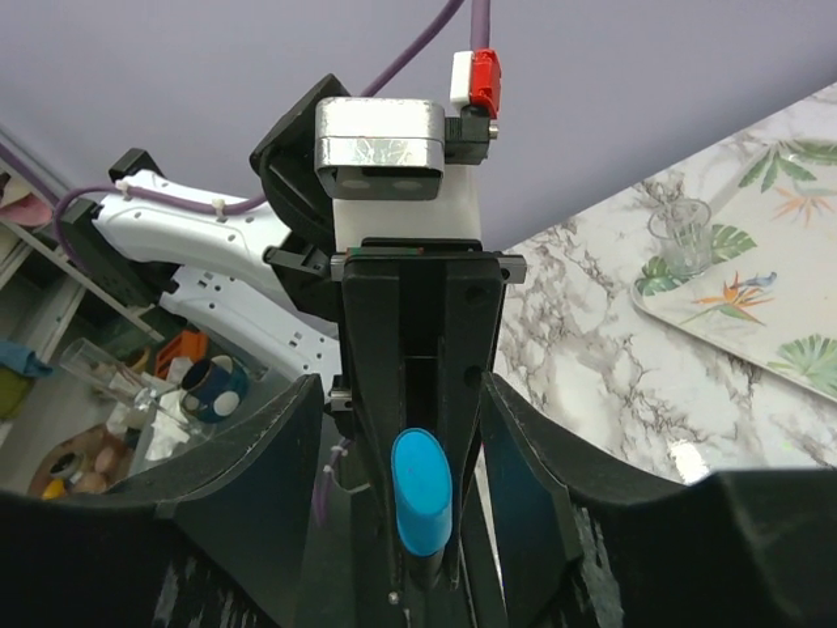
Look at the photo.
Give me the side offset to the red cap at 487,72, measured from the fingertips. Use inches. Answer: Right: 1.1 in.
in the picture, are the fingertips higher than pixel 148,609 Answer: Yes.
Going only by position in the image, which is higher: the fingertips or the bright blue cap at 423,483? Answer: The fingertips.
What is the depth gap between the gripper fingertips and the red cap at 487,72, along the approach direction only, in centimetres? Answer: 9.1 cm.
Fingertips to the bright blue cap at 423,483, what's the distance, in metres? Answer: 0.029 m.
